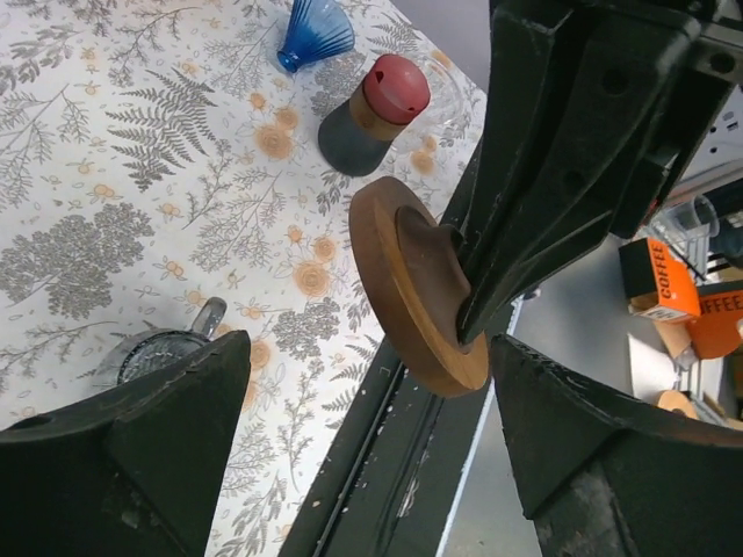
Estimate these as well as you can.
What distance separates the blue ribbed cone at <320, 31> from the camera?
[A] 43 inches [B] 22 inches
B

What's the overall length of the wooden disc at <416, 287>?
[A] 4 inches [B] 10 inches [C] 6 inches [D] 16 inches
A

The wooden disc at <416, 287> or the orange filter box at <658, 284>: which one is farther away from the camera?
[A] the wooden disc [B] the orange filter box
B

